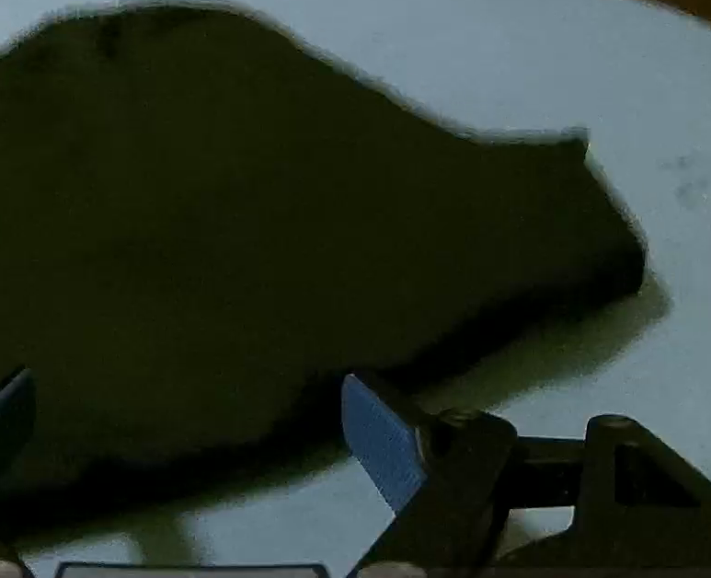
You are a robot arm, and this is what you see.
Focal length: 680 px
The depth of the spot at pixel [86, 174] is 9 inches.
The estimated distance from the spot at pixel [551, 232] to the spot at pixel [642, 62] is 7 inches.
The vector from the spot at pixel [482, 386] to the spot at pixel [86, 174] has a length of 6 inches.
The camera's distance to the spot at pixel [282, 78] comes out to 10 inches.
